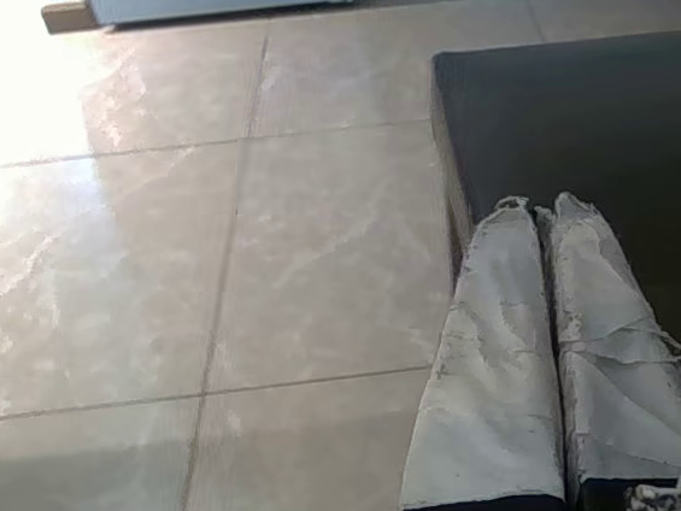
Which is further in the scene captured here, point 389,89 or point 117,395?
point 389,89

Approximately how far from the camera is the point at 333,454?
87.9 centimetres

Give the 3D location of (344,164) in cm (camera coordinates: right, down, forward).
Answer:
(0.9, -14.2, 124.2)

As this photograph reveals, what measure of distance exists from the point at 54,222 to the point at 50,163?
15.5cm

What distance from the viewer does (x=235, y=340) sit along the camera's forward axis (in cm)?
101.9

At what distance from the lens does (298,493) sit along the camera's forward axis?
852 mm

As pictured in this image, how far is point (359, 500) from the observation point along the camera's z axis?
832mm

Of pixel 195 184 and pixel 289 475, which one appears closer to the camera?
pixel 289 475

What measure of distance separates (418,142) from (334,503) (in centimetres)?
63.3

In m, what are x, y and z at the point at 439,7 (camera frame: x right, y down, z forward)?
(0.198, -0.491, 1.550)

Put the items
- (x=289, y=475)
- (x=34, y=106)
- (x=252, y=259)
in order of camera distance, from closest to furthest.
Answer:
(x=289, y=475)
(x=252, y=259)
(x=34, y=106)

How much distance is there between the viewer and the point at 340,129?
1.31 metres

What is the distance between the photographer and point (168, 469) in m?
0.90

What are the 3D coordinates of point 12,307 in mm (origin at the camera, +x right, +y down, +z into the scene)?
(-427, 70, 1119)

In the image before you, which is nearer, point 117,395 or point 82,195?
point 117,395

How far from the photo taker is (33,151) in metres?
1.37

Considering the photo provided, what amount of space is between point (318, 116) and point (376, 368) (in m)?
0.54

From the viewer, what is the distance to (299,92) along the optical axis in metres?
1.40

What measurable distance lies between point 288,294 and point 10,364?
348 mm

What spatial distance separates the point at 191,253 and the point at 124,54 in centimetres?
59.4

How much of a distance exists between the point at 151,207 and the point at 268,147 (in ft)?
0.67

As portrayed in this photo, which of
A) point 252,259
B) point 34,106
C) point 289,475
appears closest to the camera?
point 289,475

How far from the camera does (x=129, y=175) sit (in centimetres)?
129.1
